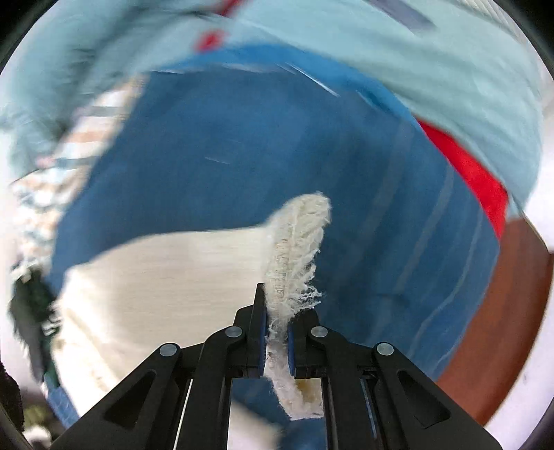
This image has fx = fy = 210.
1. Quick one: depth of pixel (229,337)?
6.9 centimeters
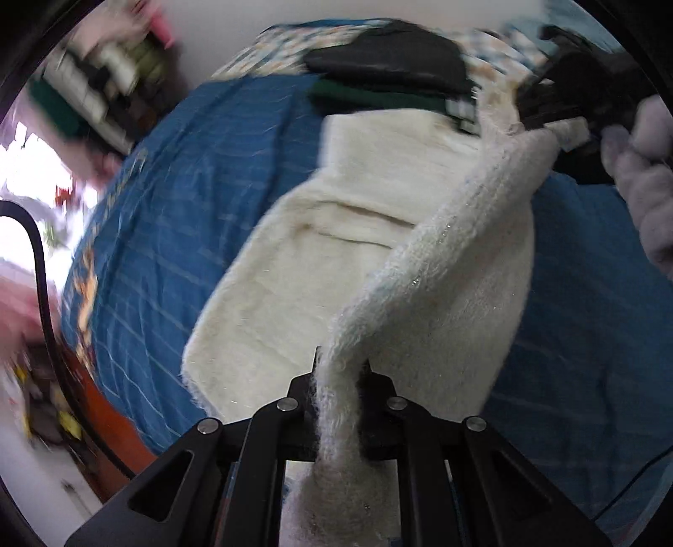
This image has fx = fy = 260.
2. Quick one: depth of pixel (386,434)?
6.8 centimeters
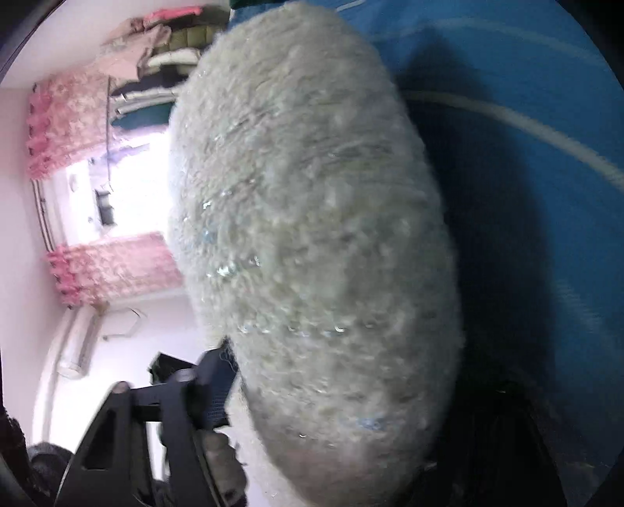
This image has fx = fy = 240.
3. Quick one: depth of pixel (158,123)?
135.3 centimeters
